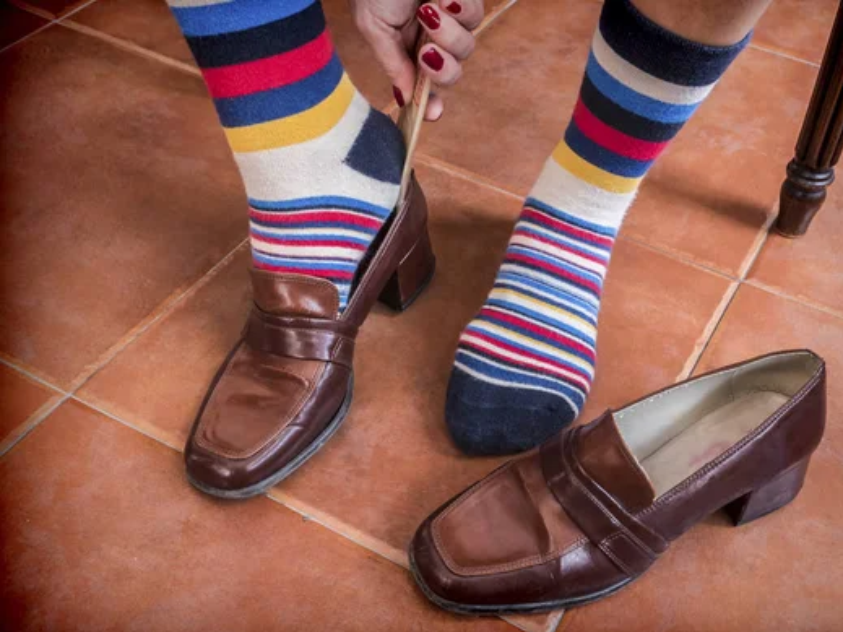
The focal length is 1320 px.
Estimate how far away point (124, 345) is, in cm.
81.0
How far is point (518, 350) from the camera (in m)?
0.772
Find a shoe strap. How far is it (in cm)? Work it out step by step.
Position in the image: (598, 509)
Opposite edges: (543, 445), (648, 567)
Size in the image = √((648 − 543)² + (567 − 445)²) = 161 px
Real size ≈ 8.3 cm
Depth = focal length × real size / size in the image = 1320 × 8.3 / 161 = 68.0 cm
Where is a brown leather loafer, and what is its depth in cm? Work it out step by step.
Position in the image: (624, 491)
Opposite edges: (419, 585), (822, 393)
Size in the image = √((822 − 419)² + (585 − 393)²) = 446 px
Real size ≈ 23.1 cm
Depth = focal length × real size / size in the image = 1320 × 23.1 / 446 = 68.4 cm
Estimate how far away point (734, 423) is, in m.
0.729
